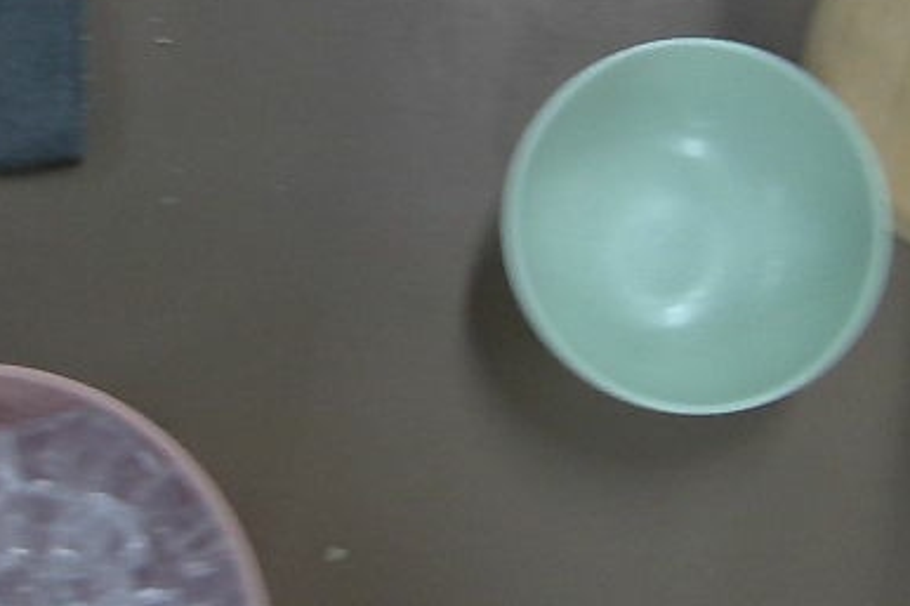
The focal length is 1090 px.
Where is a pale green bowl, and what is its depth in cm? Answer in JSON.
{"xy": [696, 220], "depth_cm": 43.3}
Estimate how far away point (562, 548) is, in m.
0.422
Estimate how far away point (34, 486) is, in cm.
38.3
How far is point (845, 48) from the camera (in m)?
0.447
